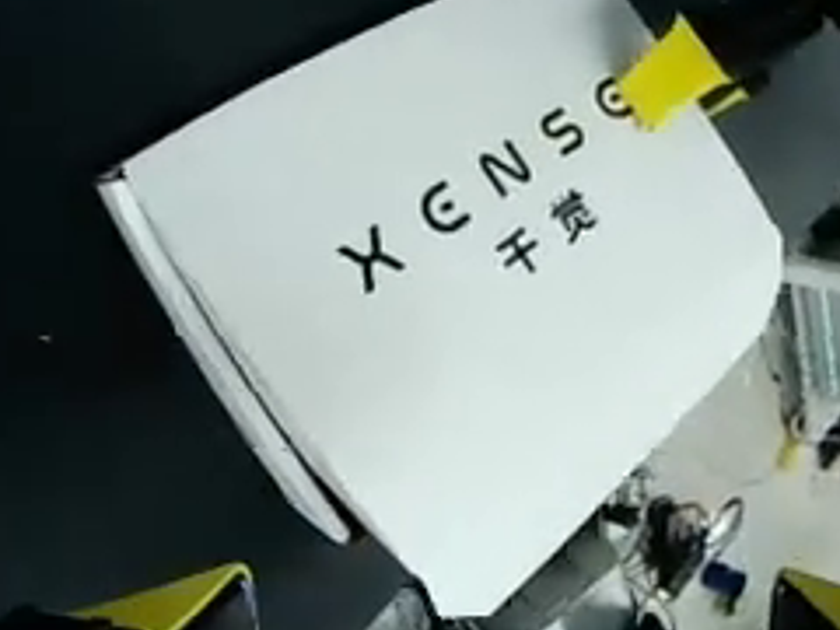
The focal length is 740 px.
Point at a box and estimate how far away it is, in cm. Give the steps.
Position in the image: (481, 246)
Endpoints: (327, 51), (616, 485)
Apparent size = √((616 − 327)² + (485 − 51)²) = 521 px
Actual size ≈ 16.2 cm
Depth = focal length × actual size / apparent size = 740 × 16.2 / 521 = 23.0 cm
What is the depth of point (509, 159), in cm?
22.5
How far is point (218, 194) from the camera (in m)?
0.18
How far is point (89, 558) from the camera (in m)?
0.22
